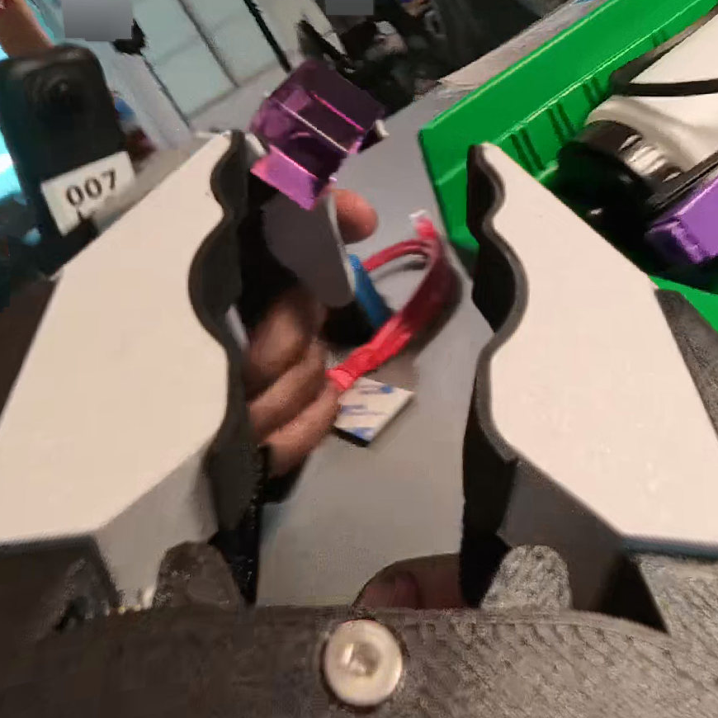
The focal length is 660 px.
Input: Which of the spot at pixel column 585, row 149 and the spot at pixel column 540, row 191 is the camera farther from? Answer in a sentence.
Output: The spot at pixel column 585, row 149 is further away.
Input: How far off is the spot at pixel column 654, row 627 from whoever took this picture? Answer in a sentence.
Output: The spot at pixel column 654, row 627 sits about 0.065 m away.
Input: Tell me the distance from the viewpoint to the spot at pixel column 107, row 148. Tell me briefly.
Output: Somewhere near 0.273 m.
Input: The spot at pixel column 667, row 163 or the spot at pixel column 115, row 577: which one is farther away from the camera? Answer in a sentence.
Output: The spot at pixel column 667, row 163 is more distant.
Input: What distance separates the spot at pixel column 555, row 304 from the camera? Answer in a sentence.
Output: It's roughly 0.091 m from the lens.
